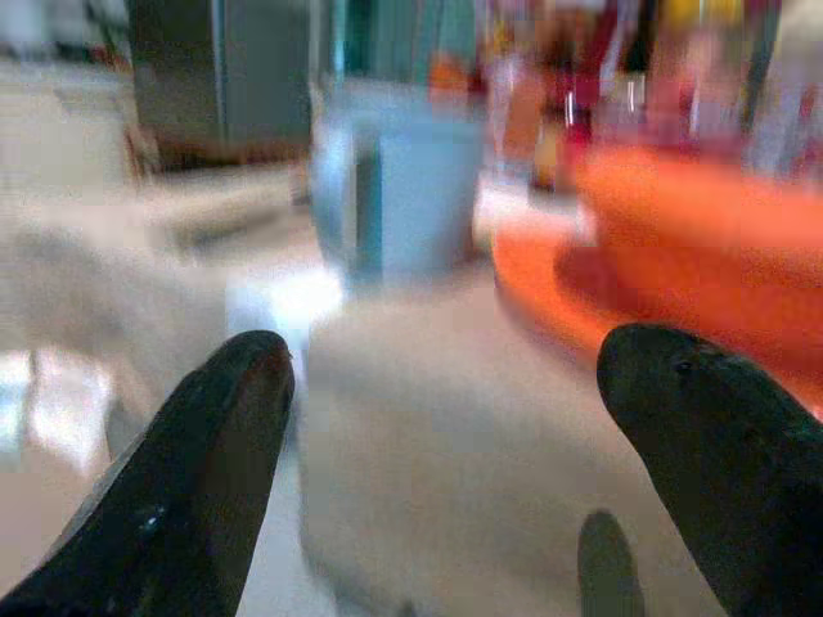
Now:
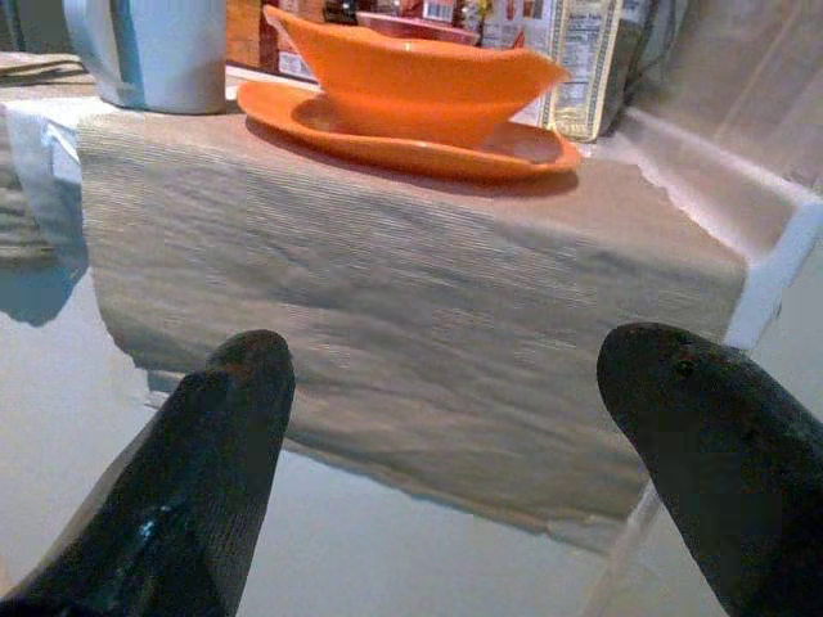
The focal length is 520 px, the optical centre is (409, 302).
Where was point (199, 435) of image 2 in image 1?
on the gripper
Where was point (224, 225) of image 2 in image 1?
[495, 494]
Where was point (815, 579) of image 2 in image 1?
on the gripper
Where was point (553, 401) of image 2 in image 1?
out of view
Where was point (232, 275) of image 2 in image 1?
[493, 556]
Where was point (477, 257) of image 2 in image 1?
out of view
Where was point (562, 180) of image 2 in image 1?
out of view
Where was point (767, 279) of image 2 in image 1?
out of view
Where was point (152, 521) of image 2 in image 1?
on the gripper
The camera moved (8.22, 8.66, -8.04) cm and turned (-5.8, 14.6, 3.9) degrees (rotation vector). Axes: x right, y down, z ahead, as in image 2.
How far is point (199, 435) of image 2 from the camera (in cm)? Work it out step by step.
Same point in image 1: it moves with the camera, so can't triangulate
Depth ≈ 6.4 cm
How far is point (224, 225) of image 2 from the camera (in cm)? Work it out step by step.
Same point in image 1: (495, 494)
Lens distortion: small
With the camera's turn undone = (495, 494) rotated by (5.8, -14.6, -3.9) degrees = (372, 433)
Parallax in y = 433 - 225 = 208 px
Pixels from centre = 433 - 302 = 131 px
Depth = (focal length × move down - pixels from centre × move ahead) / parallax = (520 × 8.66 - 131 × (-8.04)) / 208 = (4503.2 - (-1053.24)) / 208 = 5556.44 / 208 = 26.7 cm
